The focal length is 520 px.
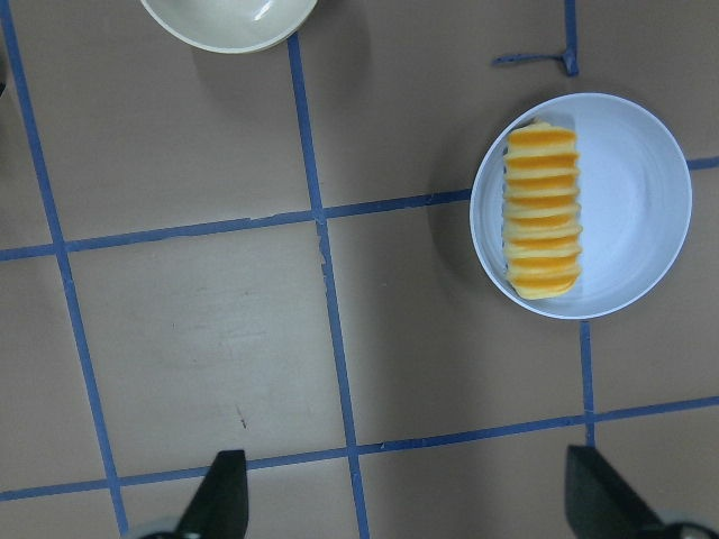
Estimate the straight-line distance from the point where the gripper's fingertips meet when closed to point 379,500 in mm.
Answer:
413

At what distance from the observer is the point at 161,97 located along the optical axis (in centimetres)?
45.8

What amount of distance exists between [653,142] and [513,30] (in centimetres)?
15.9

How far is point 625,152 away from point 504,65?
0.449 feet

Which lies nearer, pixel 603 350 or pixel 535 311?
pixel 535 311

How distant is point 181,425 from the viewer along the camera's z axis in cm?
51.2

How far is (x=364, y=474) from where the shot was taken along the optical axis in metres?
0.53

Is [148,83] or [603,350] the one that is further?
[603,350]

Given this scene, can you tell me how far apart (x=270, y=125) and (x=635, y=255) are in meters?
0.36

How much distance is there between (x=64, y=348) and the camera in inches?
19.49

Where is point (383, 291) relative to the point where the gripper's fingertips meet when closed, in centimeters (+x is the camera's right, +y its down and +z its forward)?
(0.6, -3.7, 33.5)

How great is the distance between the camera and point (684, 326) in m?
0.51

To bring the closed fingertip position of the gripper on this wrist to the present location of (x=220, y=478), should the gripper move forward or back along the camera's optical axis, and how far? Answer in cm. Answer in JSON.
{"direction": "back", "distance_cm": 3.4}

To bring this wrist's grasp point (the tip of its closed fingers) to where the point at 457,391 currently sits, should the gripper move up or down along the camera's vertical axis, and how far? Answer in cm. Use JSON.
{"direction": "down", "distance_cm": 6.3}

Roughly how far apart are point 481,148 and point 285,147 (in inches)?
7.02

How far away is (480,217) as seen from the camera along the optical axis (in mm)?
471

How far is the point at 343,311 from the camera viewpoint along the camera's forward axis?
19.57 inches

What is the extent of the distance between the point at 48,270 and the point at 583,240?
502 millimetres

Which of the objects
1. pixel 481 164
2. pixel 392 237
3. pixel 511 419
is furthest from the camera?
pixel 511 419

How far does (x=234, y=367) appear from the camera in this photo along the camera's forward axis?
50.4 cm

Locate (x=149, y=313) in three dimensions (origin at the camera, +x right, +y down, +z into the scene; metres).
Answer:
(-0.203, 0.043, 0.492)

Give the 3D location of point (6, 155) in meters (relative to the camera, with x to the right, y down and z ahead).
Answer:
(-0.321, -0.101, 0.463)

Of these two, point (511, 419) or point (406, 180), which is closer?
point (406, 180)

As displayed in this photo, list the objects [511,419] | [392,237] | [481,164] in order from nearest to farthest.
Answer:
[481,164], [392,237], [511,419]

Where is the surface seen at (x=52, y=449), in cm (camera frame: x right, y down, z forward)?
(-30.9, 18.0, 51.2)

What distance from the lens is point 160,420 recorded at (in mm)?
511

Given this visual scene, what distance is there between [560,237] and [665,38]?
202mm
